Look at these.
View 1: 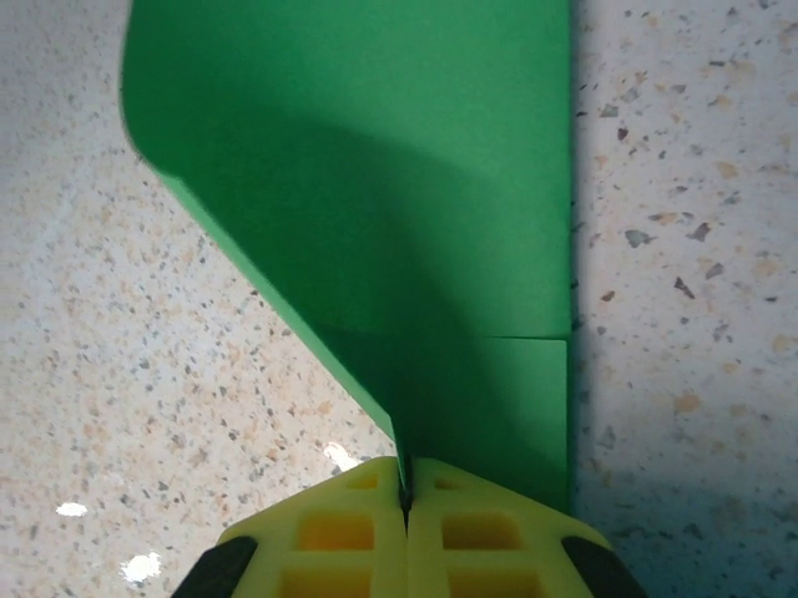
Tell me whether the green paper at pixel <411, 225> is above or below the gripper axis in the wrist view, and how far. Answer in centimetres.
Nudge it 4.1 centimeters up.

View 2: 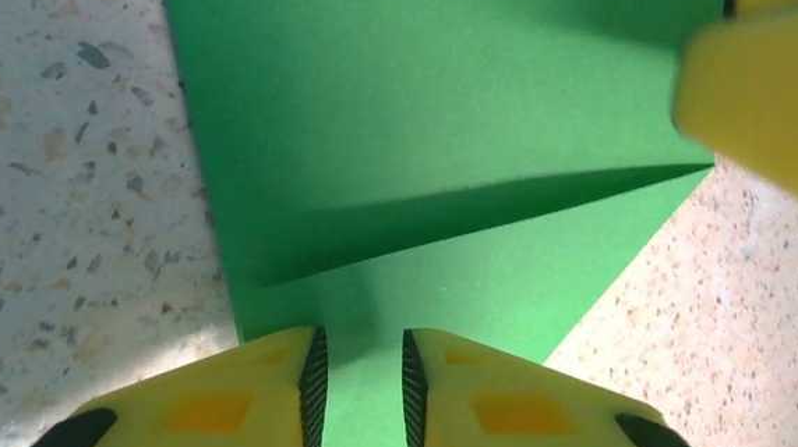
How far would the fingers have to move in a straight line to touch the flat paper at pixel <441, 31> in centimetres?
Close to 6.4 centimeters.

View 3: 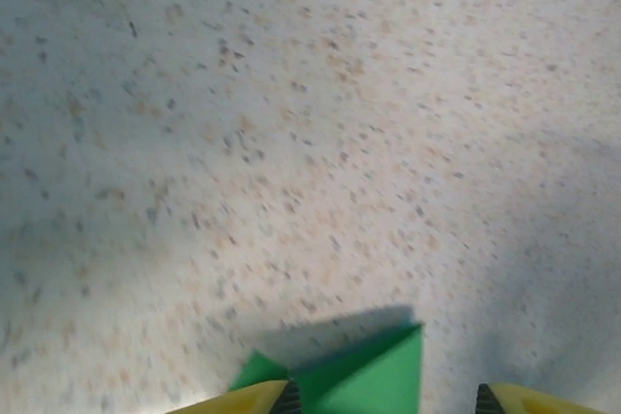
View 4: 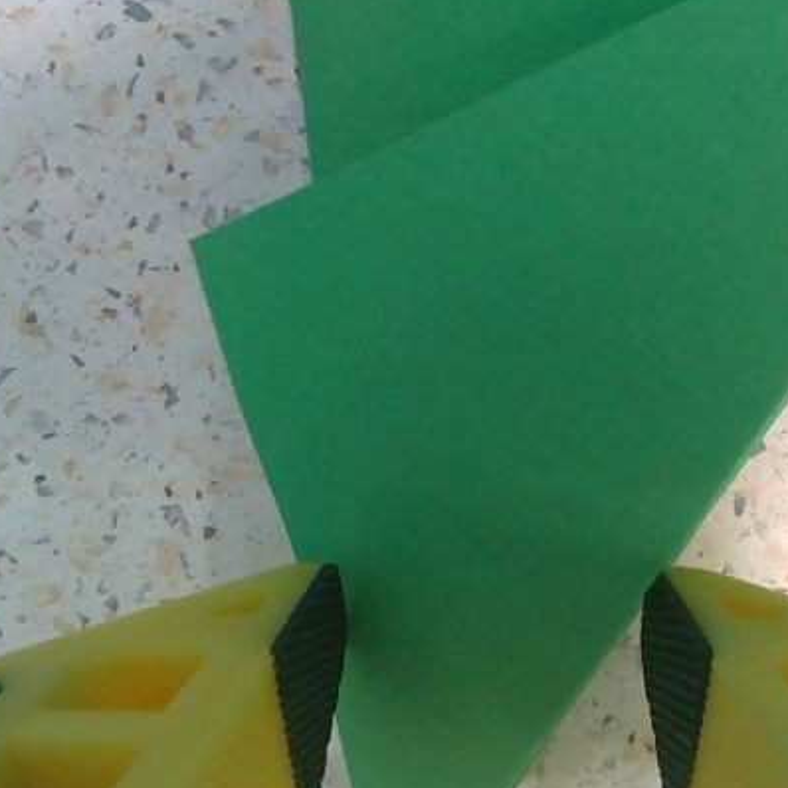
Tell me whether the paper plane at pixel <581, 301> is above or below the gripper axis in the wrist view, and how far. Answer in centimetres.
Jog 3.1 centimeters up.

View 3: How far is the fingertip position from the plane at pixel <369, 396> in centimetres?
It's 7.9 centimeters.

